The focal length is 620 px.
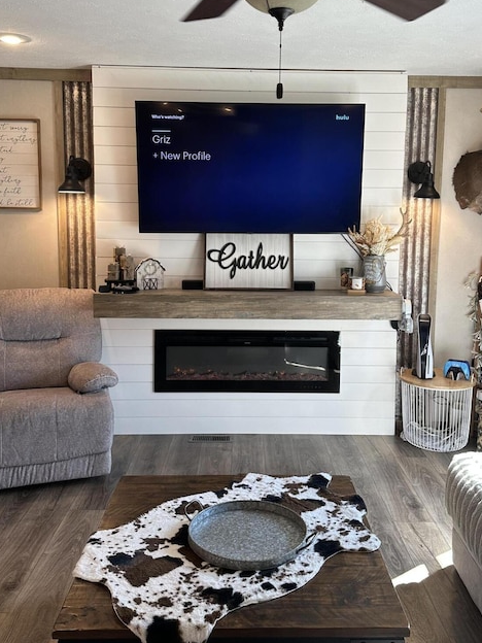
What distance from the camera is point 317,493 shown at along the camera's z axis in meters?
2.49

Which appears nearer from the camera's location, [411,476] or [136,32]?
[136,32]

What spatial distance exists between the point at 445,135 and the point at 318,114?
96 centimetres

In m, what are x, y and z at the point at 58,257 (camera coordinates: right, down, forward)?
(-1.31, -0.47, 4.42)

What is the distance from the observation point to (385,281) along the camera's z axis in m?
4.22

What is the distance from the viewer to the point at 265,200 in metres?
4.09

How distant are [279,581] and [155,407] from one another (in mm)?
2622

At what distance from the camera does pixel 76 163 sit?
4.17 m

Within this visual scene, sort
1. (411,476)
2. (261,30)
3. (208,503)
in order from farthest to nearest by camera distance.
(411,476) → (261,30) → (208,503)

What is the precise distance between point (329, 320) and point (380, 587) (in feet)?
8.38

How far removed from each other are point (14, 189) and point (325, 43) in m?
2.37

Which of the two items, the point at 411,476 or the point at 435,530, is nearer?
the point at 435,530

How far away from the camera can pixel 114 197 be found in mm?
4209

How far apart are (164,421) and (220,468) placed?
29.4 inches

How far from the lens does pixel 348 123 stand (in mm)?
3995

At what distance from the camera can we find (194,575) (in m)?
1.94

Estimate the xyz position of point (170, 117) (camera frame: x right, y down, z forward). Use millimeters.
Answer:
(-463, -1335, 3962)

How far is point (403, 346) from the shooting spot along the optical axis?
453 centimetres

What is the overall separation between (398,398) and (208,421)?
140cm

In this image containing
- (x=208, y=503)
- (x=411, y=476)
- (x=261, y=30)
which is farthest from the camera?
(x=411, y=476)

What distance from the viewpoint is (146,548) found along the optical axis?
2080mm

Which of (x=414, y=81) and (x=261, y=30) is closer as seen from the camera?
(x=261, y=30)

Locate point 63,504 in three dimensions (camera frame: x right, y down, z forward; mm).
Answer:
(-957, 980, 3420)
